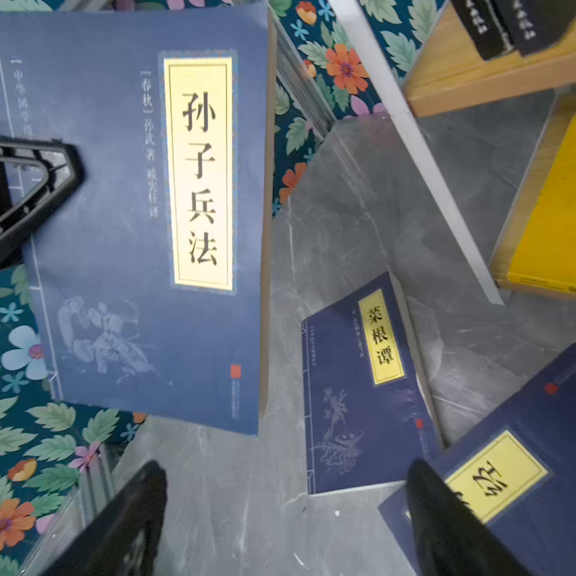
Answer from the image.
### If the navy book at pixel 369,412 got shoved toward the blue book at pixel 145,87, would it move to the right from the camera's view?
no

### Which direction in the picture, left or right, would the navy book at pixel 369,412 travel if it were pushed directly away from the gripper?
right

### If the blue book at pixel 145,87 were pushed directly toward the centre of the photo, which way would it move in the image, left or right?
right

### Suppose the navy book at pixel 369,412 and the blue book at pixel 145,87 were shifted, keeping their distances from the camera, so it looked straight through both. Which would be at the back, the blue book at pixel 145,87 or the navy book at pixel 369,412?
the navy book

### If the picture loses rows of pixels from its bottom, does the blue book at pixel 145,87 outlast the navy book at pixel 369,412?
yes

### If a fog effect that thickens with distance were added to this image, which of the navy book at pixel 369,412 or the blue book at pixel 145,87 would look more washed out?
the navy book

